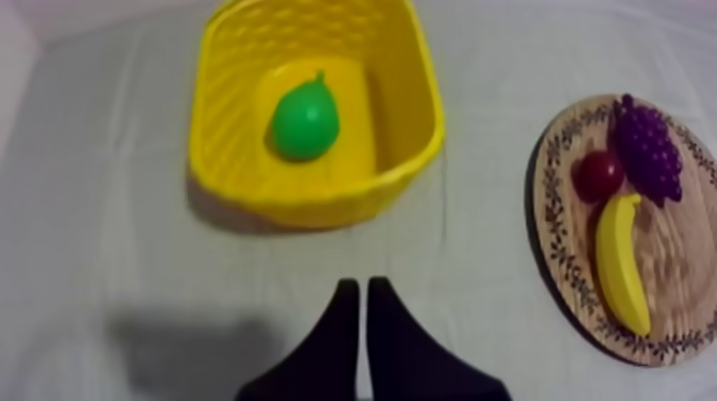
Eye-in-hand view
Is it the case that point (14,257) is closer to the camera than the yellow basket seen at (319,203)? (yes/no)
no
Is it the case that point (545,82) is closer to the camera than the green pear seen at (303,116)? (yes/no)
no
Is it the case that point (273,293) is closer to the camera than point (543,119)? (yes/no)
yes
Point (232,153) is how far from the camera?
approximately 36.1 centimetres
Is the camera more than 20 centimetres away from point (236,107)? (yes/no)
yes
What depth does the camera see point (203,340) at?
approximately 34.2 centimetres
